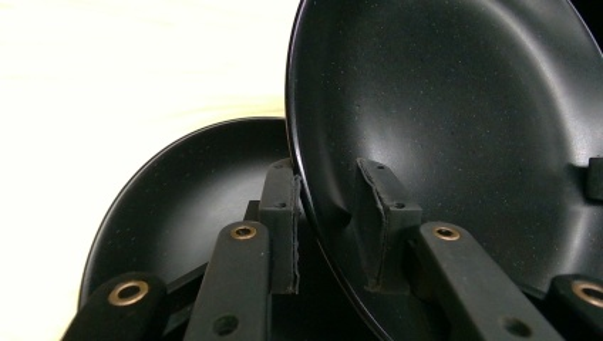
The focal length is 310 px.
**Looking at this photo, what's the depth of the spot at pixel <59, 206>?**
17.6 centimeters.

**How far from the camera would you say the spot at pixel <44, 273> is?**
15.6 centimeters.

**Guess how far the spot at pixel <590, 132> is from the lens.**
18.2 centimeters.

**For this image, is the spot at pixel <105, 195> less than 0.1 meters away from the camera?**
No.

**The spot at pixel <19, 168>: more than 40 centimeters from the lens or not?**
No.

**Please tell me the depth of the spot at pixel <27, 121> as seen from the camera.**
19.7 centimeters.

